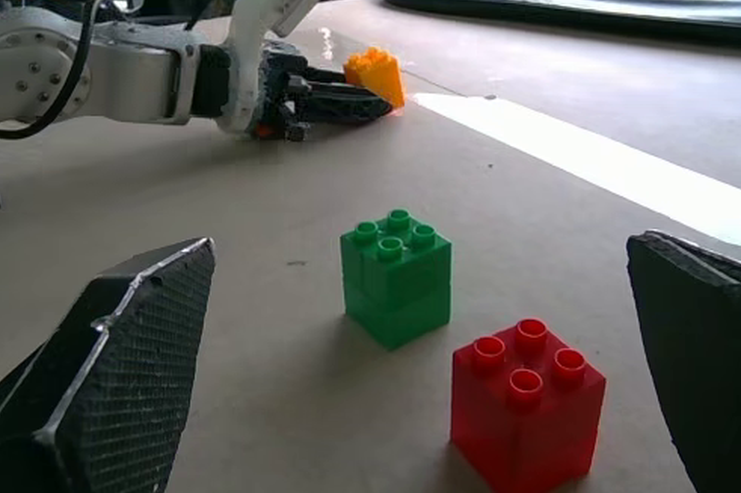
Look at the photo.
From the camera's spot, on which side of the red cube at <527, 409> should I tell someone to look for the yellow cube at <376, 76>, right or left?
left

To have a horizontal scan of the image reach the red cube at <527, 409> before the green cube at <396, 276>, should it begin at the right or left edge?
right

Suppose a cable pulls the red cube at <527, 409> and the yellow cube at <376, 76> toward the lens at the same speed. Does the red cube at <527, 409> arrive first?
yes

Relative to the red cube at <527, 409>, does the yellow cube at <376, 76> belong to the background or the foreground of the shot?
the background

